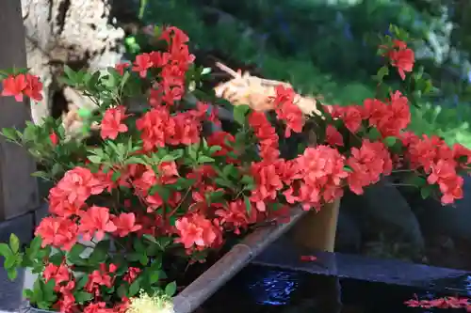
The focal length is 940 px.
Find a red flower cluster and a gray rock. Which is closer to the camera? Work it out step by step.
Red flower cluster: pixel (377, 115), depth ≈ 269.6 cm
Gray rock: pixel (385, 213), depth ≈ 405.5 cm
Depths: 269.6 < 405.5
Answer: red flower cluster
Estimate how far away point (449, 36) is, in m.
4.810
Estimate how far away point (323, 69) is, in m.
4.746
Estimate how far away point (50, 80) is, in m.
3.897
